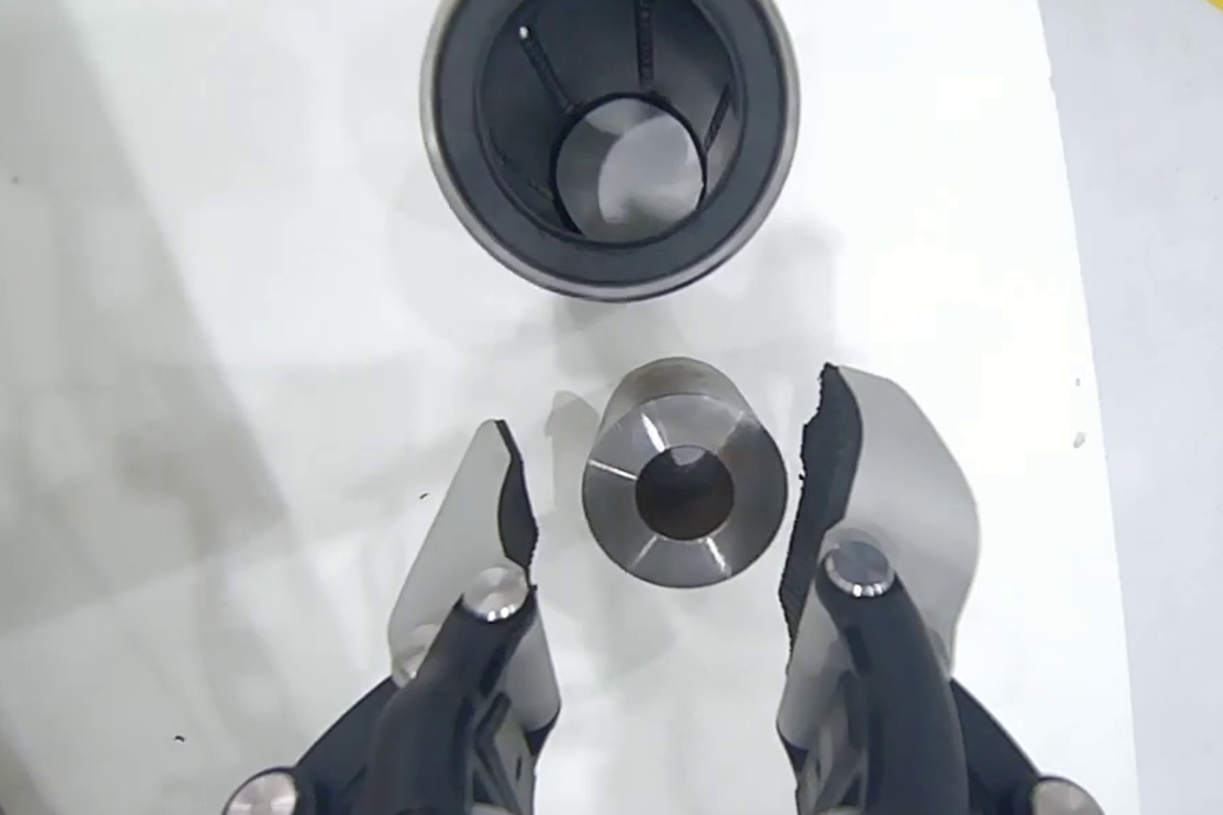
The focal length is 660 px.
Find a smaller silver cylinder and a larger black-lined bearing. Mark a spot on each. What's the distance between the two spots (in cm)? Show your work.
Smaller silver cylinder: pixel (681, 484), depth ≈ 11.8 cm
Larger black-lined bearing: pixel (608, 74), depth ≈ 12.8 cm
Gap in the image plane ≈ 8.1 cm
Depth gap = 12.8 − 11.8 = 1.0 cm
Total distance = √(gap in the image plane² + depth gap²) = √(8.1² + 1.0²) = 8.2 cm
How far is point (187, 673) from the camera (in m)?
0.181
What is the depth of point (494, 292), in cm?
15.9
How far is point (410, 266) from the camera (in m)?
0.158
